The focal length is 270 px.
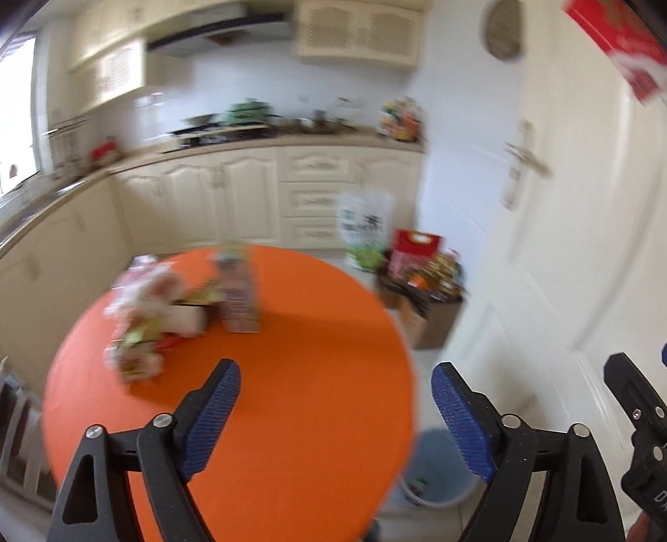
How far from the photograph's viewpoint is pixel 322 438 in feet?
0.956

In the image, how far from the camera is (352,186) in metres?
1.722

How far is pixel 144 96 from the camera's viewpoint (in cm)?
169.9

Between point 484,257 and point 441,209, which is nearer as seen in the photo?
point 484,257

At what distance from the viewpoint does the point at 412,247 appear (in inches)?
58.64

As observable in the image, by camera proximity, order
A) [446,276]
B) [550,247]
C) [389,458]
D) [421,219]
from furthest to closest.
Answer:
[421,219]
[446,276]
[550,247]
[389,458]

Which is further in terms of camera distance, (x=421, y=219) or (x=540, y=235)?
(x=421, y=219)

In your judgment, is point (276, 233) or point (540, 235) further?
point (276, 233)

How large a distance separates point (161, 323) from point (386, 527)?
954mm

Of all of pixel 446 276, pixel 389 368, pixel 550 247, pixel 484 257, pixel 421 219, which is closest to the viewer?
pixel 389 368

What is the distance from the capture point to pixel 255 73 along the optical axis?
1.752m

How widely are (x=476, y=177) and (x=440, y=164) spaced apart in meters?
0.394

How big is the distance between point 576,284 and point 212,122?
2.124 metres

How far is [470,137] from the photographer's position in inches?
41.99

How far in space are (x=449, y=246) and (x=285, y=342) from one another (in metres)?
1.188

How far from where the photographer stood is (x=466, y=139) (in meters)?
1.102

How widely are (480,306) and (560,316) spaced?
393 millimetres

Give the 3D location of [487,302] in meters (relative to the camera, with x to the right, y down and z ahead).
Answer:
(0.498, 0.095, 0.825)

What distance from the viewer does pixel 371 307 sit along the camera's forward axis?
0.486 m

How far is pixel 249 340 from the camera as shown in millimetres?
412

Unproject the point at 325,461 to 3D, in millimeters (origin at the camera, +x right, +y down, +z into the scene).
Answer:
(-10, 211, 268)

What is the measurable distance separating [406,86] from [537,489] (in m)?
2.398

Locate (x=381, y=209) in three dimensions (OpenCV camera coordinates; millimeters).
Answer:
(294, -382, 1724)
